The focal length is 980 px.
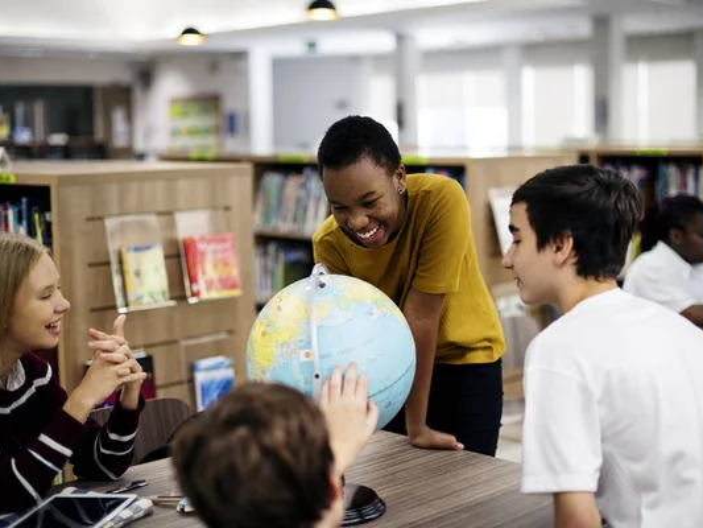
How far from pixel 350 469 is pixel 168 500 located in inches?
18.2

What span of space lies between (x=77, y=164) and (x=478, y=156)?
2.18m

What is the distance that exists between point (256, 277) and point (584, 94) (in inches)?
421

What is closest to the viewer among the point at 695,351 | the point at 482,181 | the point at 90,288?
the point at 695,351

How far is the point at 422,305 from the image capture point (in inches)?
97.1

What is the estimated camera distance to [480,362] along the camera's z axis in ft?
8.93

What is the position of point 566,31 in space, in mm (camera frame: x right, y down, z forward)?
(3177, -3441, 14526)

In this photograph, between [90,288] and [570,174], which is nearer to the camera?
[570,174]

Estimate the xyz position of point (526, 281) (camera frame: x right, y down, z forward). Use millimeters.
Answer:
(352, 36, 1971)

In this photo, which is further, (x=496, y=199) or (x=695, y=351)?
(x=496, y=199)

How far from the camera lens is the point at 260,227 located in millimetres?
7097

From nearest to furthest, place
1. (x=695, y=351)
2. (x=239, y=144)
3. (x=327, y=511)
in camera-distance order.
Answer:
(x=327, y=511), (x=695, y=351), (x=239, y=144)

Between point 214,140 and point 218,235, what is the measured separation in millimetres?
11541

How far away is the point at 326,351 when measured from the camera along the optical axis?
1973 millimetres

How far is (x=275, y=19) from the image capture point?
513 inches

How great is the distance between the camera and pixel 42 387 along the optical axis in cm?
238

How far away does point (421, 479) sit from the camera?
2.33m

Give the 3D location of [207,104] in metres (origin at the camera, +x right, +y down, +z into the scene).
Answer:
(-2.30, -2.54, 15.70)

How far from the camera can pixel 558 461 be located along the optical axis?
175cm

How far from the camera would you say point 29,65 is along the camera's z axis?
51.2ft

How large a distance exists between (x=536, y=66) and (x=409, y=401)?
15.0 metres

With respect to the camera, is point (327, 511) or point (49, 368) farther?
point (49, 368)

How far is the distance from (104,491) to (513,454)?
12.2 feet
